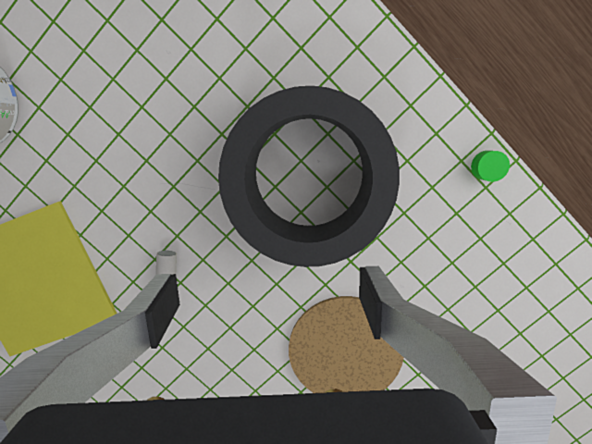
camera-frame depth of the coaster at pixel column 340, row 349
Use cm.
About 29.5 cm
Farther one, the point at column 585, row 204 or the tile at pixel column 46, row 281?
The point at column 585, row 204
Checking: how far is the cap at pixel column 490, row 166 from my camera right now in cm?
About 25.3 cm
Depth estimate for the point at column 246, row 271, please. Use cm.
About 28.9 cm
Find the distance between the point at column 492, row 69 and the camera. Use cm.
About 89.2 cm
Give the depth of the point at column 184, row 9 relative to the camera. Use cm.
About 25.2 cm
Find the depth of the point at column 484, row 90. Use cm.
About 90.2 cm
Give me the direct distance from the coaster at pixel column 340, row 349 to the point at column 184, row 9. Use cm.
About 26.7 cm
